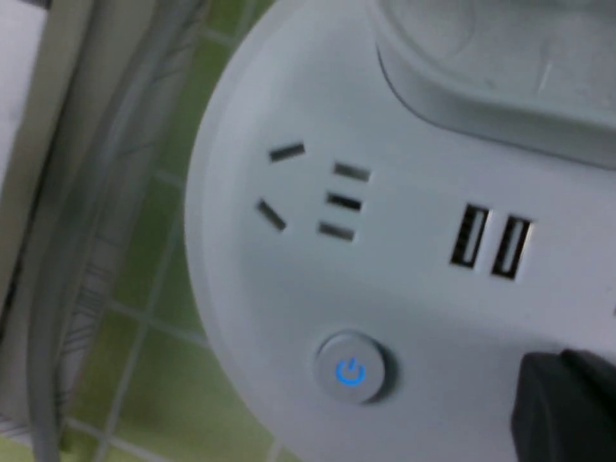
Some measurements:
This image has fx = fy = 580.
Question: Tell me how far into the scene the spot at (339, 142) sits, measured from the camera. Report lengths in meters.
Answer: 0.120

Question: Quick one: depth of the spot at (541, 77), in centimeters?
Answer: 11.6

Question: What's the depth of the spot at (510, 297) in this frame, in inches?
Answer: 4.7

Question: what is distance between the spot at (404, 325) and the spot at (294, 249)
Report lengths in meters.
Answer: 0.029

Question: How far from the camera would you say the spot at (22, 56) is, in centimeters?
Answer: 12.3

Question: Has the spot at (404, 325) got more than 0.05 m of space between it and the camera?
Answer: yes

